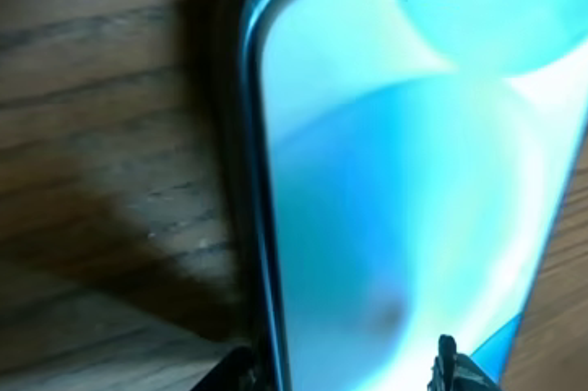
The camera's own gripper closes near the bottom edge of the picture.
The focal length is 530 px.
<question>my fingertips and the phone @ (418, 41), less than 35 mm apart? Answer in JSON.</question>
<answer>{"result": false}</answer>
